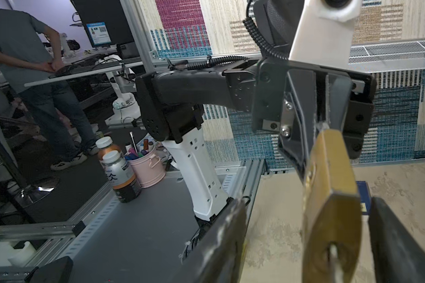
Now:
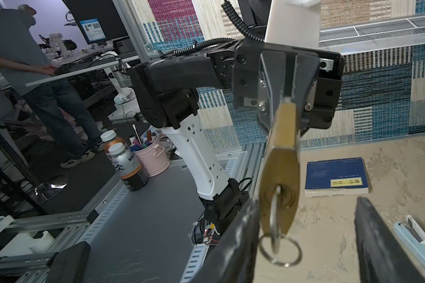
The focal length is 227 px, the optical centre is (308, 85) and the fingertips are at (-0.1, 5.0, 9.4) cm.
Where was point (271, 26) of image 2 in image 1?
[298, 42]
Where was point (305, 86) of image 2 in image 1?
[340, 110]
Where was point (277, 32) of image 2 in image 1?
[304, 49]
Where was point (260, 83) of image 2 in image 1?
[284, 104]
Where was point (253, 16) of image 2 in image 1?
[272, 33]
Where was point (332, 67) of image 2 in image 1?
[363, 89]
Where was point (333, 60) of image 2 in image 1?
[363, 81]
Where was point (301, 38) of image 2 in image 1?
[331, 56]
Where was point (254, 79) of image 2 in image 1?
[278, 100]
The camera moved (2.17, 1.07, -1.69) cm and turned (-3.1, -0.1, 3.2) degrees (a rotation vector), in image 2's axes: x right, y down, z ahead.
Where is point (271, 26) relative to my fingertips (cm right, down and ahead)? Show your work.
Match in image 1: (298, 42)
Lens distortion: small
Corrected for the turn = (298, 42) rotated by (3.1, 0.1, -3.2) degrees = (296, 30)
Parallax in x = 296 - 271 = 25 px
Pixels from centre = 296 - 308 = -12 px
Depth = (focal length * move right - pixels from centre * move ahead) / parallax = (227 * 2.17 - (-12) * (-1.69)) / 25 = (492.59 - 20.28) / 25 = 472.31 / 25 = 18.9 cm
Right of the camera: about -3.0 cm
Down from the camera: about -4.6 cm
Offset = (right, down, depth) - fingertips = (-3.0, -4.6, 18.9) - (-0.1, 5.0, 9.4) = (-2.9, -9.6, 9.5) cm
Would closing now pinch that exact spot? no
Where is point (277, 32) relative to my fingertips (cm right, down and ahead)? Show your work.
Match in image 1: (304, 49)
Lens distortion: small
Corrected for the turn = (304, 49) rotated by (3.1, 0.1, -3.2) degrees = (302, 37)
Parallax in x = 302 - 277 = 25 px
Pixels from centre = 302 - 308 = -6 px
Depth = (focal length * move right - pixels from centre * move ahead) / parallax = (227 * 2.17 - (-6) * (-1.69)) / 25 = (492.59 - 10.14) / 25 = 482.45 / 25 = 19.3 cm
Right of the camera: about -2.6 cm
Down from the camera: about -4.2 cm
Offset = (right, down, depth) - fingertips = (-2.6, -4.2, 19.3) - (-0.1, 5.0, 9.4) = (-2.5, -9.2, 9.9) cm
Would closing now pinch that exact spot? no
